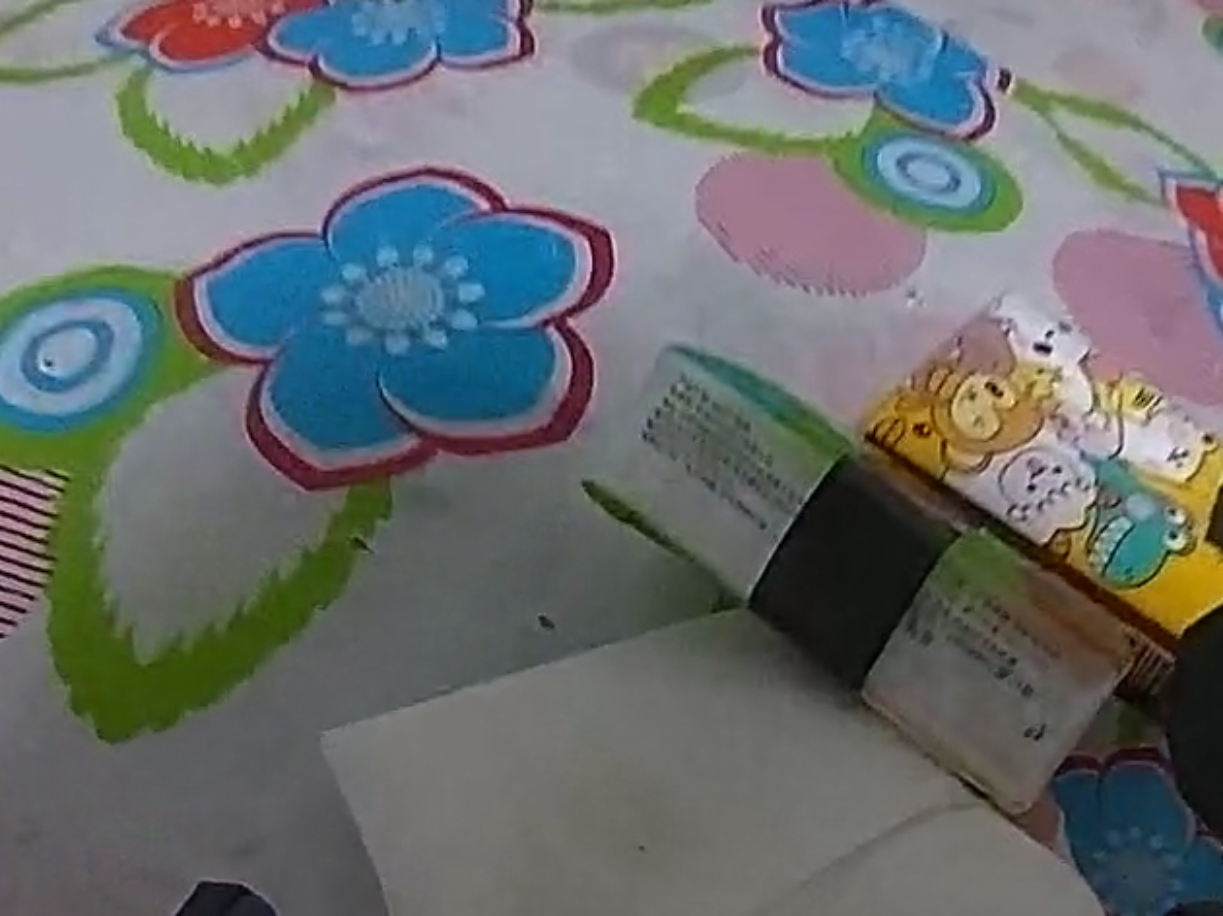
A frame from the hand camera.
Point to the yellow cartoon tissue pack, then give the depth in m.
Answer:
(1084, 460), 0.191 m
